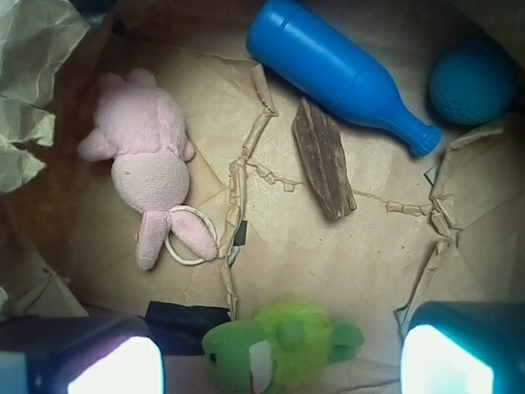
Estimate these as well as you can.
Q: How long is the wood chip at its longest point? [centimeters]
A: approximately 6.6cm
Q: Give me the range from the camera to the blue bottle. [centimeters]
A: approximately 15.0cm
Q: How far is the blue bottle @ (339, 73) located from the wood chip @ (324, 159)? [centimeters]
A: approximately 4.1cm
